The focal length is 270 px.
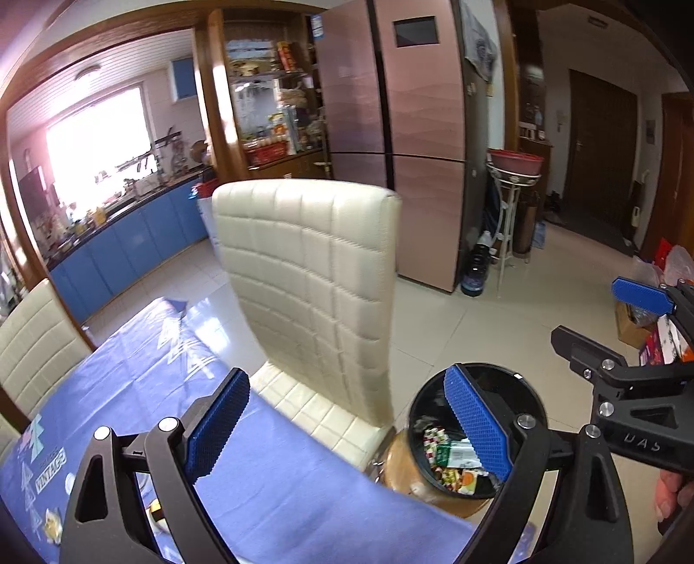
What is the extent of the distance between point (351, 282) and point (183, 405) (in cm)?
29.2

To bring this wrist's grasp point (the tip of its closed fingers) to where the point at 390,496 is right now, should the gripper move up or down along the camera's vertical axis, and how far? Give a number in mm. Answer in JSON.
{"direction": "down", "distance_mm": 165}

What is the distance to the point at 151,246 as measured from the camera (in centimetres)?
232.4

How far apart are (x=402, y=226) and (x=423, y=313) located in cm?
51.4

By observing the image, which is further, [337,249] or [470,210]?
[470,210]

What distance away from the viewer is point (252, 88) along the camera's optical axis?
4.737 feet

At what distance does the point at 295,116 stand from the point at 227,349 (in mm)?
1573

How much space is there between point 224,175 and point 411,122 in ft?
4.28

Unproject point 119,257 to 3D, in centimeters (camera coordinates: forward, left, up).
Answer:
(204.4, 240.4, 39.4)

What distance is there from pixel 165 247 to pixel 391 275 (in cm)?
305.3

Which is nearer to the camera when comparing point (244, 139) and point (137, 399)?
point (137, 399)

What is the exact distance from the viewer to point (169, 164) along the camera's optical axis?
2493mm

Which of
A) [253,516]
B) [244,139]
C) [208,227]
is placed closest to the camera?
[253,516]

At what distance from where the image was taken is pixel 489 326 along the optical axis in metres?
1.31

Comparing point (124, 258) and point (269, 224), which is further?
point (124, 258)

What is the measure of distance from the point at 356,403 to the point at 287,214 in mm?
387

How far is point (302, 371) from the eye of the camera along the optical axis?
617mm

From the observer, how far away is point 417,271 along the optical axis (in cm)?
160.5

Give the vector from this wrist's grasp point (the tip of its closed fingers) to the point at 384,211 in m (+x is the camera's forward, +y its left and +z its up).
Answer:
(0.140, -0.040, 0.124)

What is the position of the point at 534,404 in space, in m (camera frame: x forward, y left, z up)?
(0.315, -0.292, -0.170)

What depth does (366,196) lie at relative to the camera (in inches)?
10.89

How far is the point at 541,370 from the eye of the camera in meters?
1.04

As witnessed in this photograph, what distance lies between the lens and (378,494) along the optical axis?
0.21 metres

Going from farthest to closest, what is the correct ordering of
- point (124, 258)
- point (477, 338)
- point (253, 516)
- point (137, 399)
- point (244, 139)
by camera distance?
point (124, 258), point (244, 139), point (477, 338), point (137, 399), point (253, 516)

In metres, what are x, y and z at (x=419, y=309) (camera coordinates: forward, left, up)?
(1.492, -0.414, -0.080)

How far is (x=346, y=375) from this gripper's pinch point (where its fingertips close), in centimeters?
34.9

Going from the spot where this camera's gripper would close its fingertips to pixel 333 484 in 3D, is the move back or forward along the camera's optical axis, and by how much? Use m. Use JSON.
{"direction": "forward", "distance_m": 0.090}
